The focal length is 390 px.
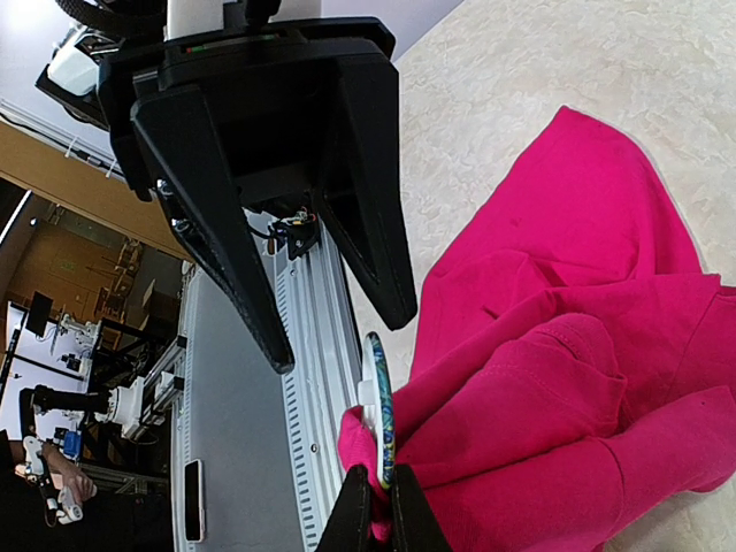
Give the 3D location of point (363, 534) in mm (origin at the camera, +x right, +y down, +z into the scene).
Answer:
(-1, 49, 64)

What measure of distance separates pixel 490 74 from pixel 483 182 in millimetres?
178

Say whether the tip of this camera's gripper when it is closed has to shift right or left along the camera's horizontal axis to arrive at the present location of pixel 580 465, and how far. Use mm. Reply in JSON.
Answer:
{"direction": "right", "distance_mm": 66}

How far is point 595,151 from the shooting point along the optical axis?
303 millimetres

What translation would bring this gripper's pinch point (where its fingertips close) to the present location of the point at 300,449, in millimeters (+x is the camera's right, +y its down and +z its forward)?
(-86, 156, 346)

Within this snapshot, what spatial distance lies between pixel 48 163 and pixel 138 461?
2622 mm

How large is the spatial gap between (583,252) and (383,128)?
24.8 centimetres

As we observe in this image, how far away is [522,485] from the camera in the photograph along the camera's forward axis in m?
0.096

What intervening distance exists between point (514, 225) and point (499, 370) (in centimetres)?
25.0

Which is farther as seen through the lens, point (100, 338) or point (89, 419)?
point (100, 338)

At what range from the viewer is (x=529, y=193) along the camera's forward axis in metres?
0.345

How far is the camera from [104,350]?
2.938 meters

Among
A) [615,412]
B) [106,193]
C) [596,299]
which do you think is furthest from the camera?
[106,193]

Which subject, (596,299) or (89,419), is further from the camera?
(89,419)

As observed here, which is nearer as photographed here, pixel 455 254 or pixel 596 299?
pixel 596 299

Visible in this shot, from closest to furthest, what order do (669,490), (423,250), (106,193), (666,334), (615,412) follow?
(669,490) → (615,412) → (666,334) → (423,250) → (106,193)

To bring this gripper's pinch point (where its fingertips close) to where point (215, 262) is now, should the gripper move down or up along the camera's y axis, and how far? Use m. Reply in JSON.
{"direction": "up", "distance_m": 0.057}

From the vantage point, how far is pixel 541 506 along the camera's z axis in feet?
0.301

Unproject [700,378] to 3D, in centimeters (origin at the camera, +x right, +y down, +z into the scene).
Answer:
(20.9, 6.4, 18.1)

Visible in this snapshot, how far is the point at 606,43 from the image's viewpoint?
1.087ft

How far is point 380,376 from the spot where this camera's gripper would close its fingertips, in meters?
0.028

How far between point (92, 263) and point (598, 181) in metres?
5.614

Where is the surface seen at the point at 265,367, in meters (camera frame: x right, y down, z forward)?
(-0.158, 0.135, 0.560)

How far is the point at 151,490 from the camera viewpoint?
8.034ft

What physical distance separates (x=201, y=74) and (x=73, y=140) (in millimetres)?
814

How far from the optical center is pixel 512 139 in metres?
0.388

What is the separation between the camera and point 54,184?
4.154 ft
